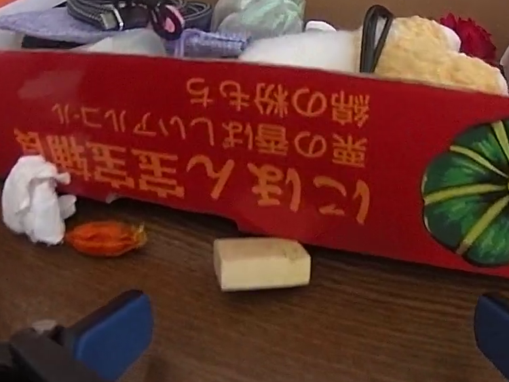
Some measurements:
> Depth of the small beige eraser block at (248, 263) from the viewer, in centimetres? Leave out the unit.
16.6
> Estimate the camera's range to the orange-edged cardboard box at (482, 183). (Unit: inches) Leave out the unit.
5.9
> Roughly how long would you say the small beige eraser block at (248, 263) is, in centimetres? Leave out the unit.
3.3
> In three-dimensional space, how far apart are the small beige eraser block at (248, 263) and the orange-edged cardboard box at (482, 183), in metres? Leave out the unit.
0.080
